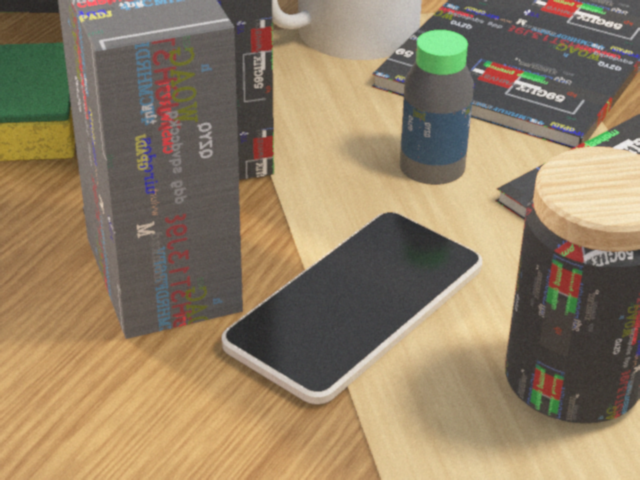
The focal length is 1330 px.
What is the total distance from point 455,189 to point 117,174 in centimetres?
25.6

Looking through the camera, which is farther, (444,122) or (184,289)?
(444,122)

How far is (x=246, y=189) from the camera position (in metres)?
0.832

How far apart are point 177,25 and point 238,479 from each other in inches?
8.68

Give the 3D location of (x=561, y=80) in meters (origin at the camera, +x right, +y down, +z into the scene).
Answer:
(0.166, -0.110, 0.913)

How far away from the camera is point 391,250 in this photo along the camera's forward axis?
770 mm

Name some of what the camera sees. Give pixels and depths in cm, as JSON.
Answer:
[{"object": "jar", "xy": [579, 289], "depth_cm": 61.5}, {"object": "phone", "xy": [351, 306], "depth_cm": 73.1}]

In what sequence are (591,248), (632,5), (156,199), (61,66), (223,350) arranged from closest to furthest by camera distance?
1. (591,248)
2. (156,199)
3. (223,350)
4. (61,66)
5. (632,5)

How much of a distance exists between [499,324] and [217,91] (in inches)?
8.25

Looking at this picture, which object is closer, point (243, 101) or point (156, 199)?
point (156, 199)

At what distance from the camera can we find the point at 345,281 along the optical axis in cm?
74.8

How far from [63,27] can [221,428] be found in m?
0.224

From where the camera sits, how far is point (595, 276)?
608 millimetres

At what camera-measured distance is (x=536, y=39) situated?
3.140ft

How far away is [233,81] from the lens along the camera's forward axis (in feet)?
2.121

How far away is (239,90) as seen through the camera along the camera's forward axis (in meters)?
0.795

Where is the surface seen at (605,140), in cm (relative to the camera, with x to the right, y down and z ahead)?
(18.5, -6.4, 85.8)

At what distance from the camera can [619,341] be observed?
634 mm
